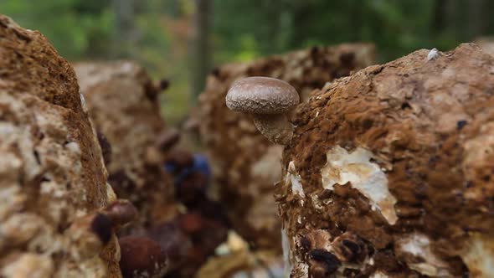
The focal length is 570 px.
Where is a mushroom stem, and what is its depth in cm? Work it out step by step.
Pixel: (274, 127)
Edges: (252, 115), (290, 136)
Span in the image = √((290 - 252)² + (136 - 115)²) = 43 px
True span ≈ 2.8 cm
Depth = focal length · true span / span in the image = 570 · 2.8 / 43 = 37.1 cm
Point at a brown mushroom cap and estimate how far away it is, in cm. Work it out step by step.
Pixel: (261, 95)
Edges: (226, 95), (299, 96)
Span in the image = √((299 - 226)² + (96 - 95)²) = 73 px
True span ≈ 4.3 cm
Depth = focal length · true span / span in the image = 570 · 4.3 / 73 = 33.6 cm
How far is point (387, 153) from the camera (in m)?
0.30
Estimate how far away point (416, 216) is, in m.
0.29
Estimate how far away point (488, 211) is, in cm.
27.4
